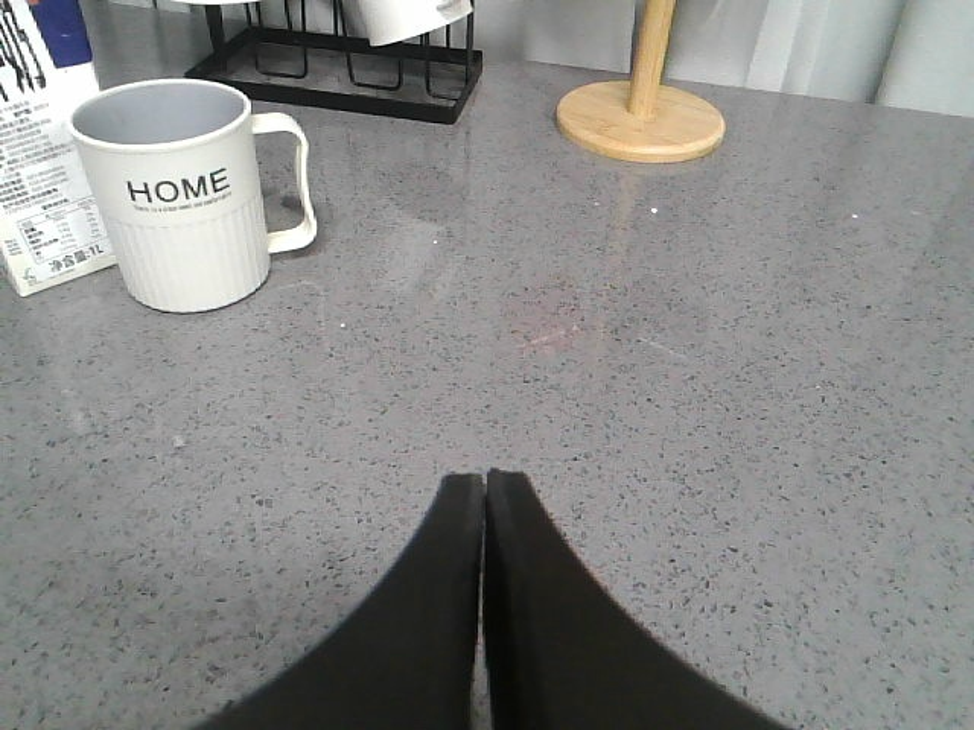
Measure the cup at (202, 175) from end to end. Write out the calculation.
Real span ~ 12.1 cm
Opposite edges: (168, 79), (245, 295)
Apparent span = sqrt((245 - 168)**2 + (295 - 79)**2) = 229 px
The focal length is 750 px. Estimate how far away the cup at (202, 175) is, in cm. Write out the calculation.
Depth = focal length * real span / apparent span = 750 * 12.1 / 229 = 39.6 cm
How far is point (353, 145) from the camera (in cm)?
56.4
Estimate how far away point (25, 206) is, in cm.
37.7
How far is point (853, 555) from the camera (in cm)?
30.0
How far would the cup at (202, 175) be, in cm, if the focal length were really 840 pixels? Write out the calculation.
Depth = focal length * real span / apparent span = 840 * 12.1 / 229 = 44.4 cm
